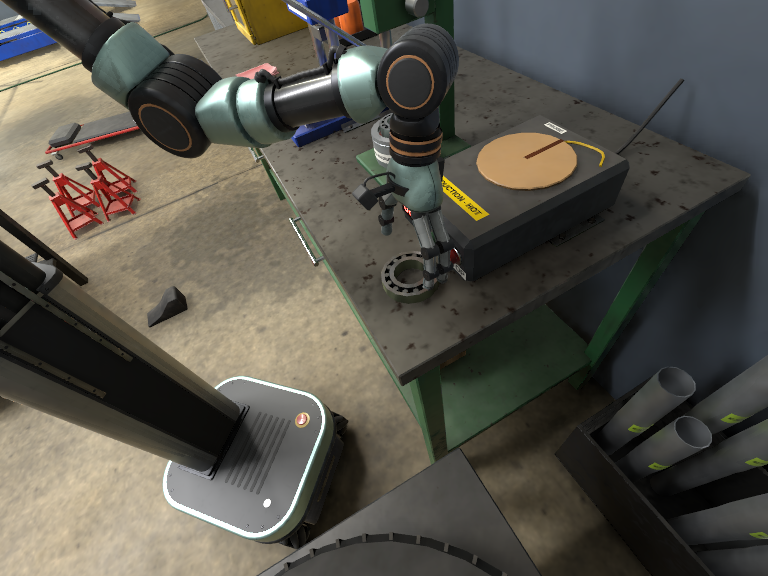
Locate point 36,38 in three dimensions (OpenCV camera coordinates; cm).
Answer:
(-526.7, -378.2, 550.7)

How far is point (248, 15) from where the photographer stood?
134.2 cm

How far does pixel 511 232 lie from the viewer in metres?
0.51

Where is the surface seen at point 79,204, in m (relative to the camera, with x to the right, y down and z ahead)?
(-2.034, -0.558, 2.427)

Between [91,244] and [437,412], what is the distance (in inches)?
103.25

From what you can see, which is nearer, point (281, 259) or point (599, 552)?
point (599, 552)

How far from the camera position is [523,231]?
523 millimetres

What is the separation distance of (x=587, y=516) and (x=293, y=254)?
1662mm

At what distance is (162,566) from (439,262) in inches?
55.80

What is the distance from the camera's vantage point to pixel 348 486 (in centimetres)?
123.7

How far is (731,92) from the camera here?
1.955 ft

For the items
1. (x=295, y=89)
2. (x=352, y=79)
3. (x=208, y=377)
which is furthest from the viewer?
(x=208, y=377)

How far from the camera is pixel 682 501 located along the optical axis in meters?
1.06

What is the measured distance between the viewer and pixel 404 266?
1.942ft

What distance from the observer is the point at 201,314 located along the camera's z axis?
182.3cm

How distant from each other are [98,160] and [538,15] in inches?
111.90

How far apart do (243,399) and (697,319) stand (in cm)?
129.4

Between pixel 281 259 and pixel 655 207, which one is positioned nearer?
pixel 655 207

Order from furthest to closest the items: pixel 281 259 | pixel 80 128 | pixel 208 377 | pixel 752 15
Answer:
pixel 80 128 → pixel 281 259 → pixel 208 377 → pixel 752 15

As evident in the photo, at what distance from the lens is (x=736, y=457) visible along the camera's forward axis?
0.76 metres

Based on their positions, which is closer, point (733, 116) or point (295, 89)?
point (295, 89)

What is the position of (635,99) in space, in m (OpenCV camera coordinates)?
(0.510, -0.382, 0.737)

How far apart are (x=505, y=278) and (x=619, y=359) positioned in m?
0.85
